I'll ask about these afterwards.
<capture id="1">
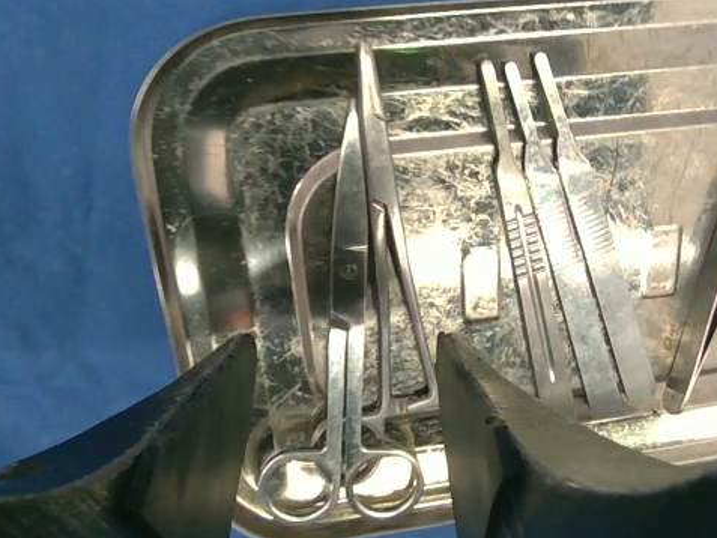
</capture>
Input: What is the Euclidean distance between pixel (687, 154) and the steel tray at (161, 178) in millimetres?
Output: It comes to 154 millimetres.
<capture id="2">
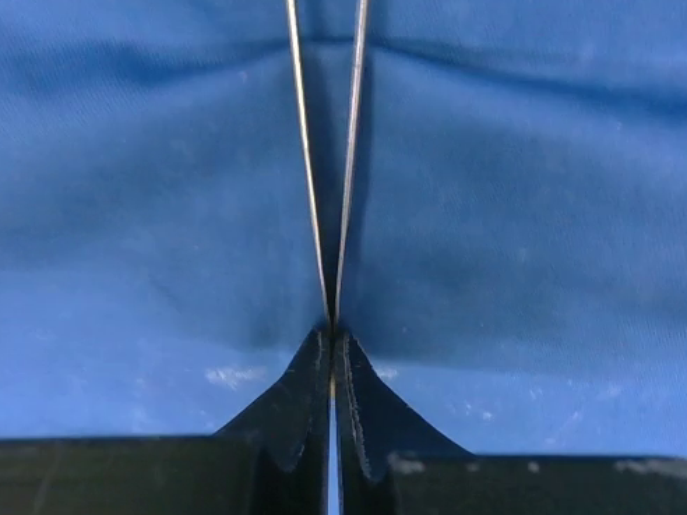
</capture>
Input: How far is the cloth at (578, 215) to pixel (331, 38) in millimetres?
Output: Estimated: 60 millimetres.
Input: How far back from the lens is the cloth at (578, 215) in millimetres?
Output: Close to 112 millimetres.
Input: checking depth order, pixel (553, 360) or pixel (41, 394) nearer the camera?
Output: Pixel (553, 360), by the look of it.
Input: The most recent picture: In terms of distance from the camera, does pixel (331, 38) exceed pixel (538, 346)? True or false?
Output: False
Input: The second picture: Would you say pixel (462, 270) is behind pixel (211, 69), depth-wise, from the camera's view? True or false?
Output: True
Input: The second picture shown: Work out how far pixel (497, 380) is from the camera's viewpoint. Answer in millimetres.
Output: Its depth is about 147 millimetres.
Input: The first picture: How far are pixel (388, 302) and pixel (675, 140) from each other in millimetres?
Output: Looks like 100 millimetres.
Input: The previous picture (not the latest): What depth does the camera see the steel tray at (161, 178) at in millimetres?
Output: The depth is 159 millimetres.
